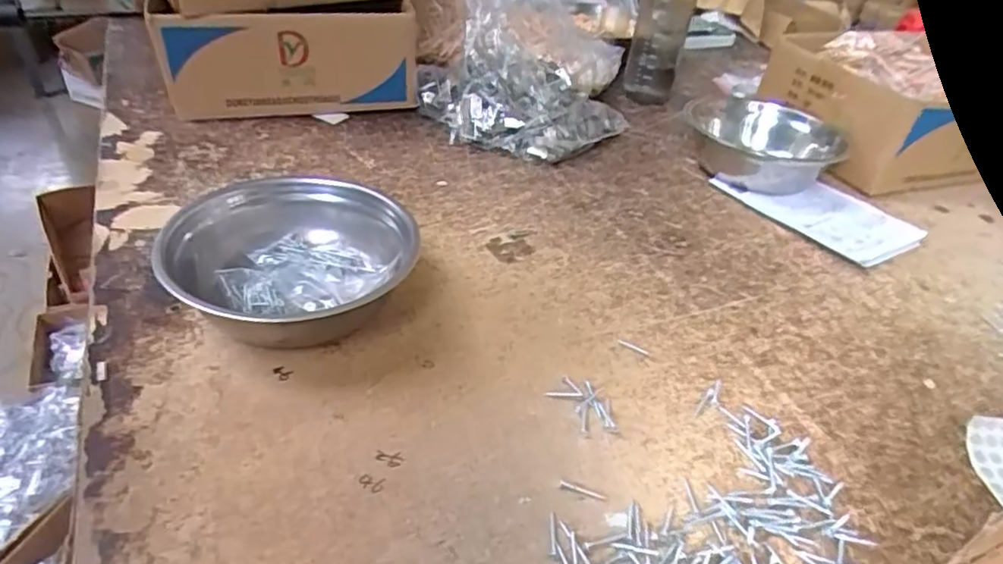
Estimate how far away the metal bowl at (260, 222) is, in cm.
52.5
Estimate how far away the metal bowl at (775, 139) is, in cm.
83.4
